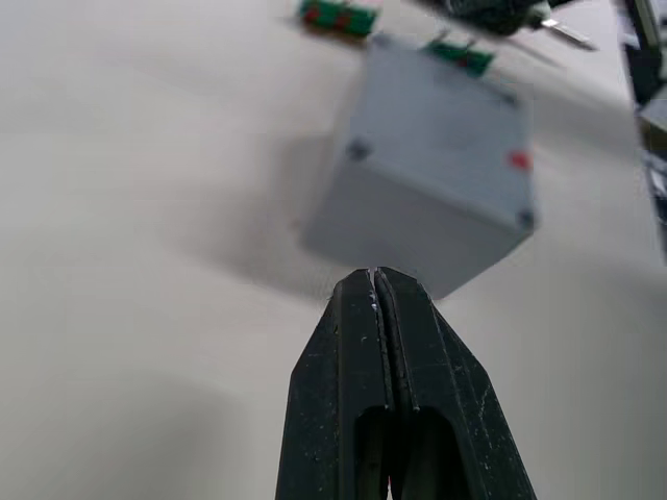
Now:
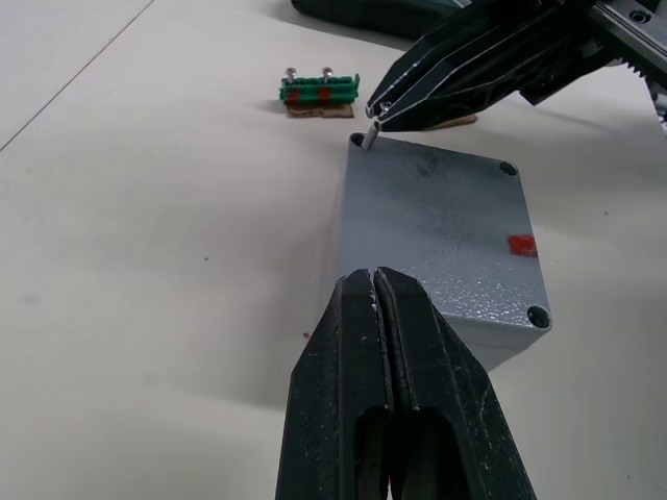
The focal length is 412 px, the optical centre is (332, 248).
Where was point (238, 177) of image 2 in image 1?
[248, 73]
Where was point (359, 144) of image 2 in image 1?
[381, 45]
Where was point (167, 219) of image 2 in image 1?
[175, 92]
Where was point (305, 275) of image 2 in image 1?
[304, 170]
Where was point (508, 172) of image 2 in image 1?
[511, 104]
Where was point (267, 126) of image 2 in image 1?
[281, 37]
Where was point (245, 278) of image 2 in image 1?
[246, 159]
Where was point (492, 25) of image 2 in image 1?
out of view
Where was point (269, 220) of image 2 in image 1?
[275, 116]
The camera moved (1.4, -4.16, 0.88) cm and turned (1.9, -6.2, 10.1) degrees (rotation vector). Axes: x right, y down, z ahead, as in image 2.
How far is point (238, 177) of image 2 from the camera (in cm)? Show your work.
Same point in image 1: (248, 73)
Lens distortion: small
With the camera's turn undone = (248, 73) rotated by (-1.9, 6.2, -10.1) degrees = (267, 105)
Disparity in y = 105 - 177 = -72 px
Pixels from centre = 105 - 248 = -143 px
Depth = (focal length * move down - pixels from centre * move ahead) / disparity = (412 * (-4.16) - (-143) * 0.88) / (-72) = (-1713.92 - (-125.84)) / (-72) = -1588.08 / (-72) = 22.1 cm
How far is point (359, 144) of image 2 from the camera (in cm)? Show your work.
Same point in image 1: (381, 45)
Lens distortion: small
With the camera's turn undone = (381, 45) rotated by (-1.9, 6.2, -10.1) degrees = (390, 50)
Disparity in y = 50 - 144 = -94 px
Pixels from centre = 50 - 248 = -198 px
Depth = (focal length * move down - pixels from centre * move ahead) / disparity = (412 * (-4.16) - (-198) * 0.88) / (-94) = (-1713.92 - (-174.24)) / (-94) = -1539.68 / (-94) = 16.4 cm
